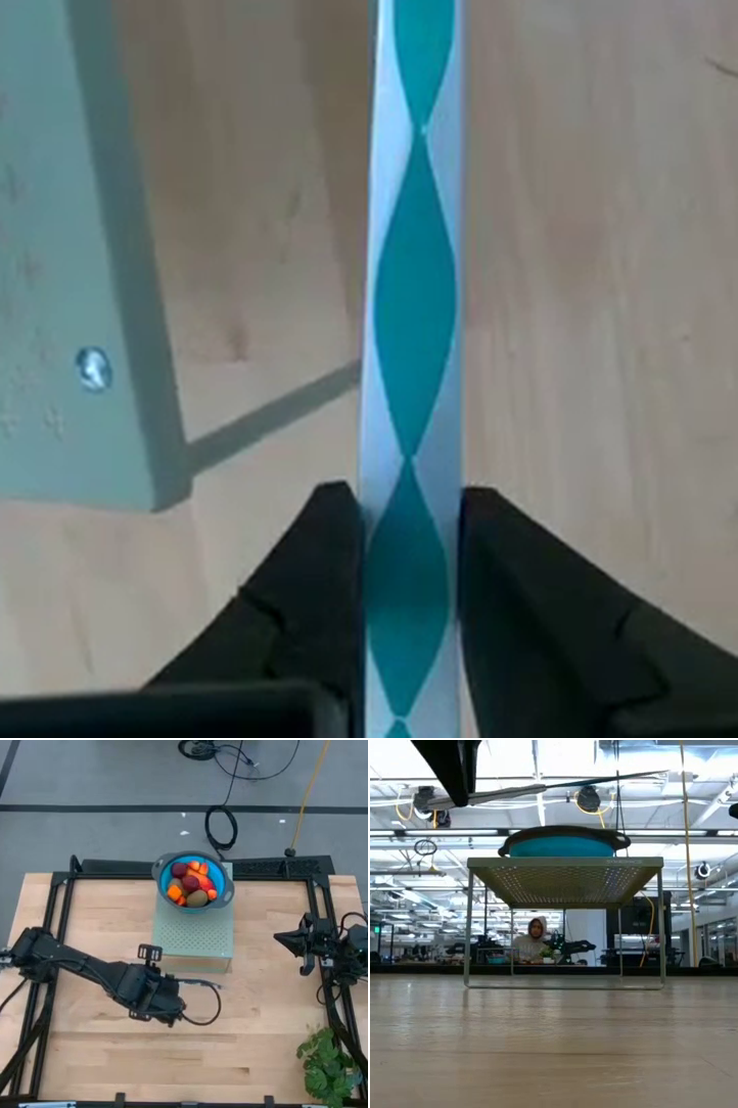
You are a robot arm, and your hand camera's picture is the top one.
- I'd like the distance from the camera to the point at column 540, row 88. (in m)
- 0.270 m
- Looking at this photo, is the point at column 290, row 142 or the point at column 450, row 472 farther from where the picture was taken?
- the point at column 290, row 142
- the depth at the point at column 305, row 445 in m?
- 0.348 m
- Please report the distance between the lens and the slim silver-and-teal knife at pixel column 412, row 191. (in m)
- 0.097 m
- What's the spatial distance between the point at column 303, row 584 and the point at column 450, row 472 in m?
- 0.027 m
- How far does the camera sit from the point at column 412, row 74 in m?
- 0.095 m
